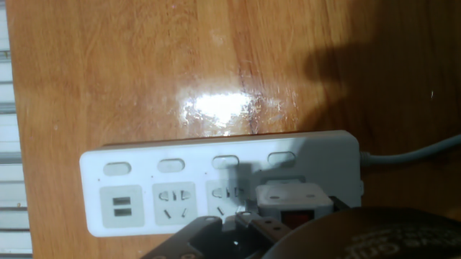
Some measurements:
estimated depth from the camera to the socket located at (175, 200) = 25.0 cm.
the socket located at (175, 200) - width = 3.3 cm.
